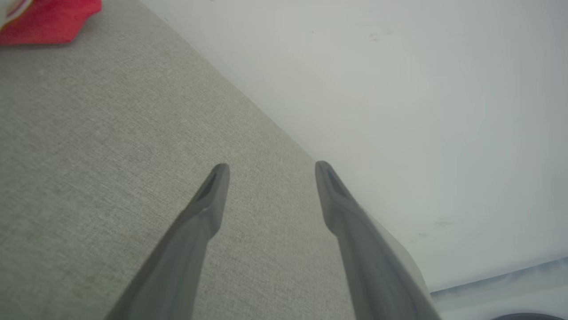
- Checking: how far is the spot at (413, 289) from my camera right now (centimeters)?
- About 5.3 centimeters.
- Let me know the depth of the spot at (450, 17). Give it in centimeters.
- About 45.6 centimeters.
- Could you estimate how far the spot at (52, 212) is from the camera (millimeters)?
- About 134 millimeters.
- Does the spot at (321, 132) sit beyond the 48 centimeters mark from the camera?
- Yes.
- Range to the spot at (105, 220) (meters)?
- About 0.152 meters.
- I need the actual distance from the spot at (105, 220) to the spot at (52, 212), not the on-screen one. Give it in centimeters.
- About 3.1 centimeters.
